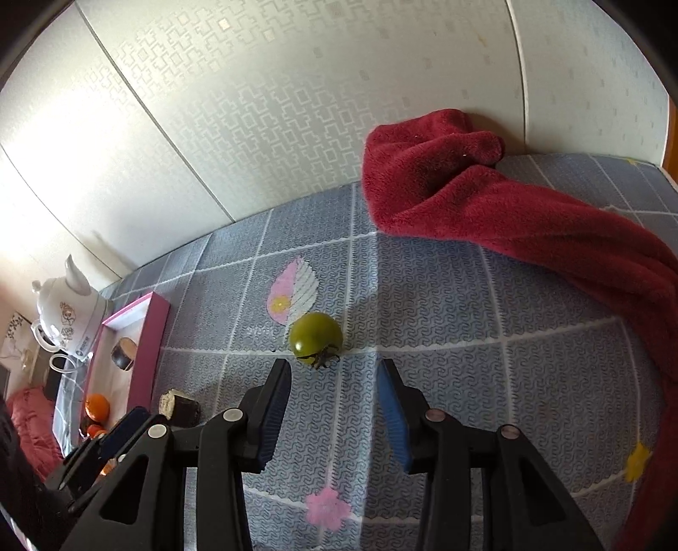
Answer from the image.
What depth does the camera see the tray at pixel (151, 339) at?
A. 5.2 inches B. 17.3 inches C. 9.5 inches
C
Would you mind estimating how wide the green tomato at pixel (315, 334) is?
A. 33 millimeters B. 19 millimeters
A
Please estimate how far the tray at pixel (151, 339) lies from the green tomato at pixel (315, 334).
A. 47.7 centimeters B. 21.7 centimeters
B
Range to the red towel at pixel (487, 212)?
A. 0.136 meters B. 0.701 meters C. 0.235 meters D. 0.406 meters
A
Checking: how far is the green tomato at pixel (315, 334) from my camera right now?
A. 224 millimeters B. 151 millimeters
B
